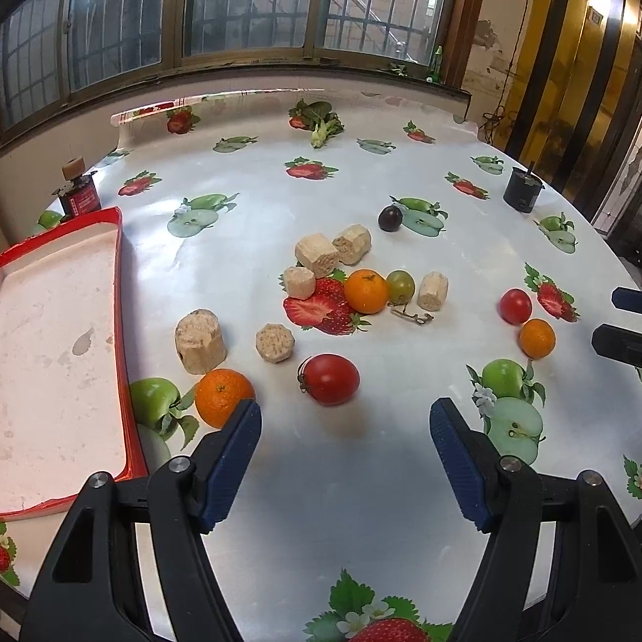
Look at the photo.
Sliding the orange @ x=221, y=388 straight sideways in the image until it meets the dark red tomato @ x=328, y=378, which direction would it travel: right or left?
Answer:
right
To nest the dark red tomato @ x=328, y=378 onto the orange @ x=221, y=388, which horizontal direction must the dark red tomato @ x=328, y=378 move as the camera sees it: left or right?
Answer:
left
